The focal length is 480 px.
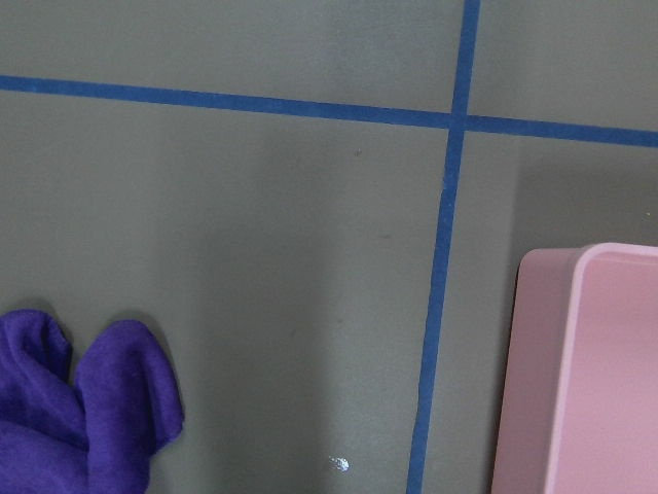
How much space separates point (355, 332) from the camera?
320mm

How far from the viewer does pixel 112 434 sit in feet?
0.928

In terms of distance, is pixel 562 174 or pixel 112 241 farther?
pixel 112 241

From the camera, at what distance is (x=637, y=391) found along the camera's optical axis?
0.305 meters

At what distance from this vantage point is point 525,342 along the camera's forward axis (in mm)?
273

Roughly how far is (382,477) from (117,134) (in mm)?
295

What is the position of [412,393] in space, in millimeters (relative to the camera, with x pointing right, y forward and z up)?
(55, 320, -100)

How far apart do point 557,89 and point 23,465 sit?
16.33 inches

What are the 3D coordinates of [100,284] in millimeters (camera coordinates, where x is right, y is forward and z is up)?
(-161, 332, -27)

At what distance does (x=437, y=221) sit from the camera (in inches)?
12.24

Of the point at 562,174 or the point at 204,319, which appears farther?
the point at 204,319

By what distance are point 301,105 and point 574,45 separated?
6.92 inches

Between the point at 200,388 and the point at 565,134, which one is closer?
the point at 565,134

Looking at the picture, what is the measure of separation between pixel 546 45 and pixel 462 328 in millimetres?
188

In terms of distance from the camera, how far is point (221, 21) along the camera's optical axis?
31.3 cm

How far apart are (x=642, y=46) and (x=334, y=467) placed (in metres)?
0.338

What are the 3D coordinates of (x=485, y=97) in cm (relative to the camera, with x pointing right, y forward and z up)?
(9.9, 30.4, 9.5)

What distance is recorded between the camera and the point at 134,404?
0.982 feet

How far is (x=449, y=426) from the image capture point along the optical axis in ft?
1.047

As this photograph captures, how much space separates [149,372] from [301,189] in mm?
158

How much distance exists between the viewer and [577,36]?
0.976ft
